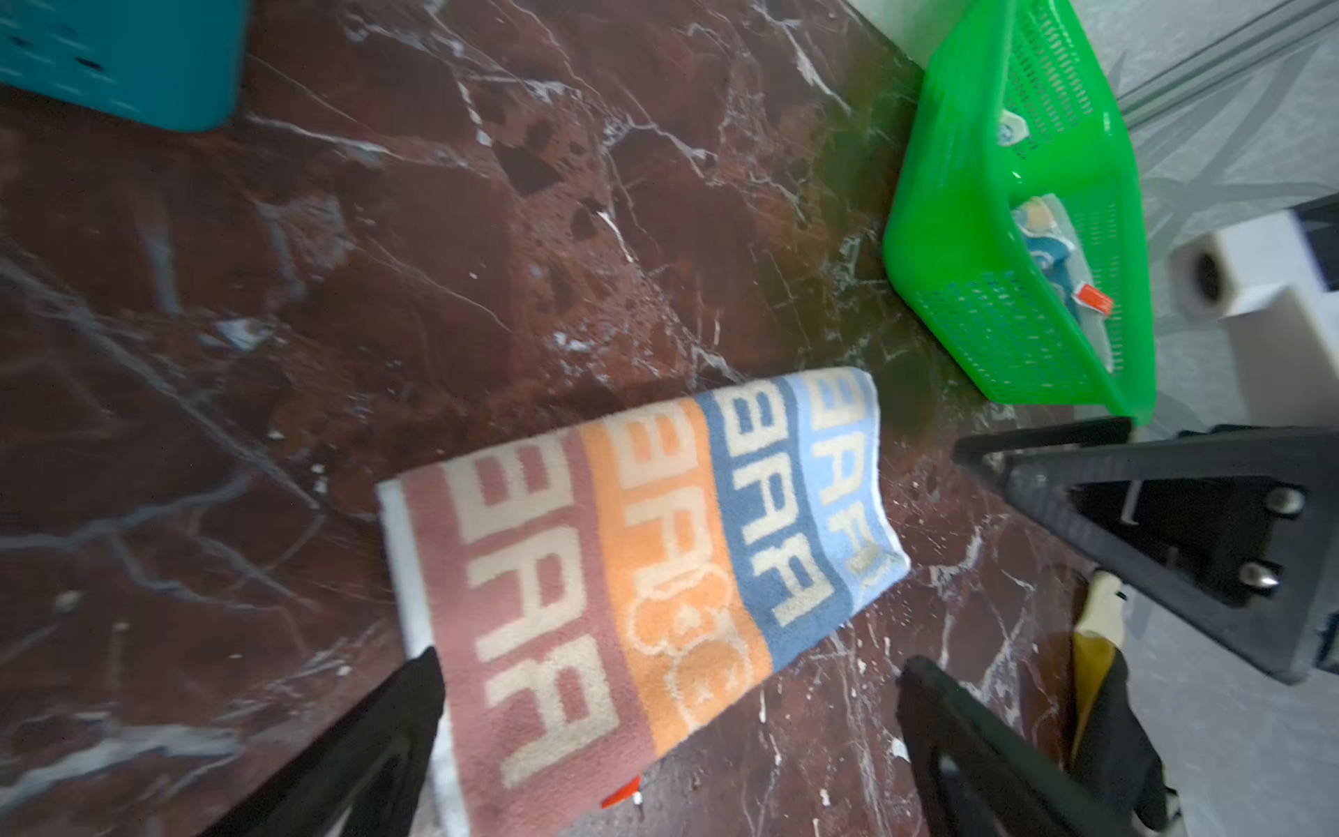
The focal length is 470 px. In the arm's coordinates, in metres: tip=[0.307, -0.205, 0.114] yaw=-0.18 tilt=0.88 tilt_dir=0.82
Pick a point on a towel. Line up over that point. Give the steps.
Towel: at (625, 559)
Going straight down, the gripper lands at: (524, 625)
Offset right in the picture ≈ 0.039 m
Offset up in the picture ≈ 0.020 m
Picture right, in the arm's axes = (cos(yaw), sin(yaw)) = (cos(-0.18), sin(-0.18)) = (0.984, -0.179)
Picture up, in the arm's axes = (-sin(yaw), cos(yaw)) = (0.179, 0.984)
Move = offset right · picture right + offset up · picture up = 0.039 · (0.984, -0.179) + 0.020 · (0.179, 0.984) = (0.042, 0.013) m
Target = tip + move = (0.307, -0.205) + (0.042, 0.013) = (0.349, -0.192) m
Distance to move = √(0.042² + 0.013²) = 0.044 m
Lined up already (within 0.02 m)? 0.044 ≥ 0.02, so no
